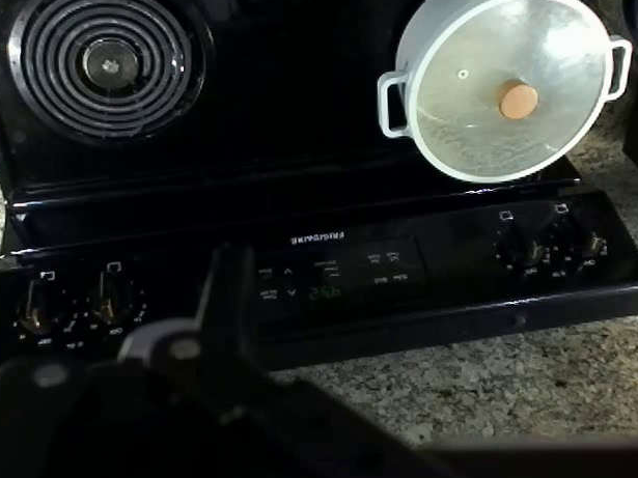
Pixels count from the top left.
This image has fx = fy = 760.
Give me the direct distance from the black stove at (x=276, y=36) to pixel (x=327, y=342).
Answer: The vector from the black stove at (x=276, y=36) to pixel (x=327, y=342) has a length of 35.6 centimetres.
Give me the direct distance from pixel (x=495, y=430) to the lidded white pot at (x=450, y=131).
Answer: The vector from pixel (x=495, y=430) to the lidded white pot at (x=450, y=131) has a length of 33.6 centimetres.
Give me the direct distance from pixel (x=509, y=367) to pixel (x=437, y=403).
Answer: The vector from pixel (x=509, y=367) to pixel (x=437, y=403) has a length of 10.6 centimetres.
Give me the direct distance from pixel (x=126, y=183) to pixel (x=18, y=61).
Answer: The vector from pixel (x=126, y=183) to pixel (x=18, y=61) has a length of 19.8 centimetres.
